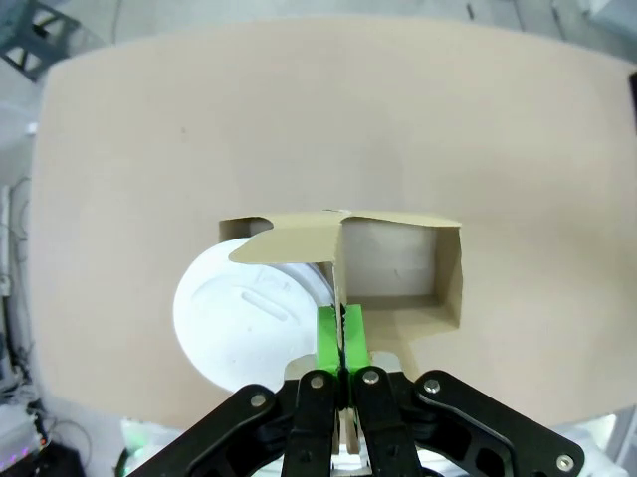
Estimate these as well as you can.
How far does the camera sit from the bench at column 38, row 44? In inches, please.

50.7in

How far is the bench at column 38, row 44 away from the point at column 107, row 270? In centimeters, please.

182.4cm

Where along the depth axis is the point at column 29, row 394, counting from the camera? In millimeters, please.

1389mm

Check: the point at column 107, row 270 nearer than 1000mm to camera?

yes

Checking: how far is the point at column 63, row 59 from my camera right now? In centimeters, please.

144.0cm

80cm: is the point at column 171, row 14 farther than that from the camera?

yes

